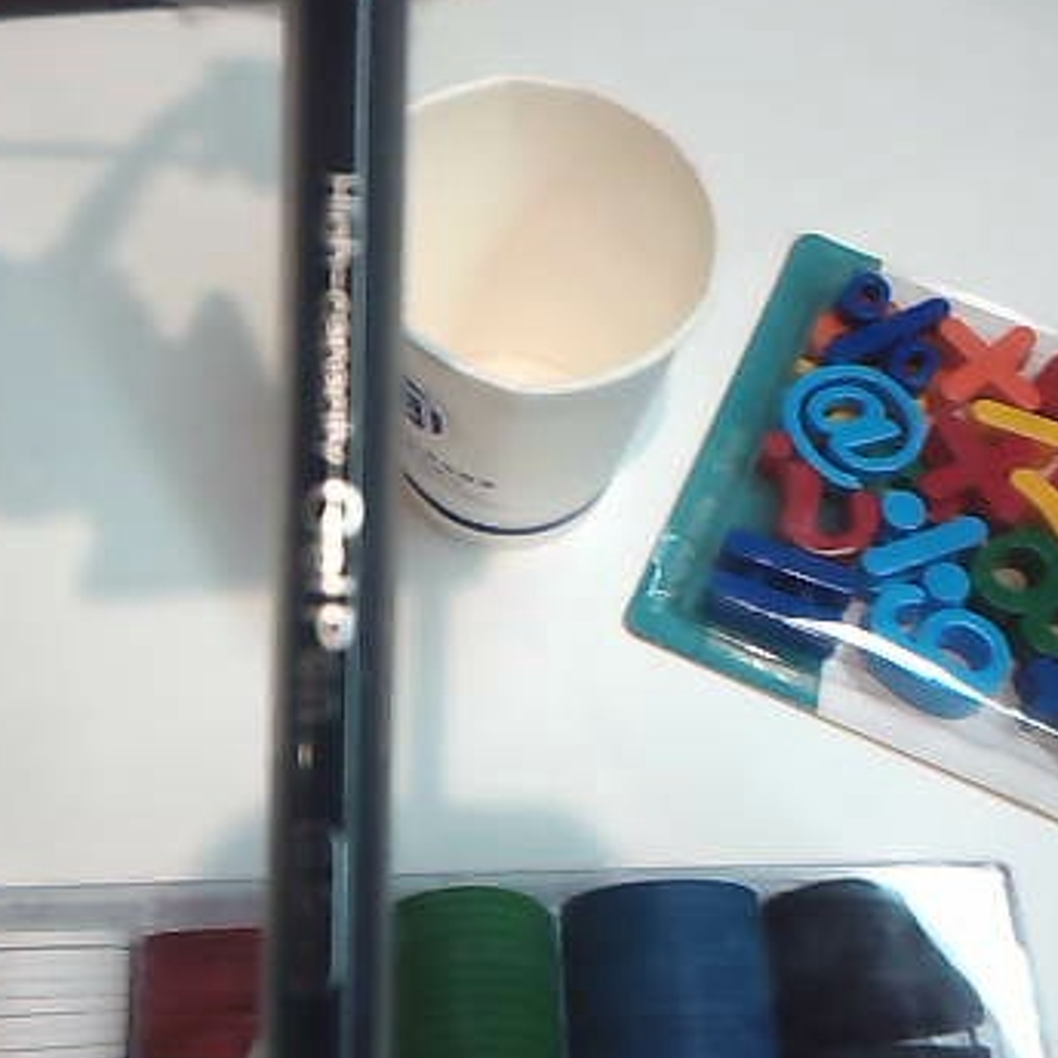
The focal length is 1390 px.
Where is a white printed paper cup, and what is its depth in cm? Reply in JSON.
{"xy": [542, 306], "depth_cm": 33.0}
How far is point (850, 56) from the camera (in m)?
0.403
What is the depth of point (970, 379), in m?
0.343
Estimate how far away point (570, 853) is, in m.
0.301
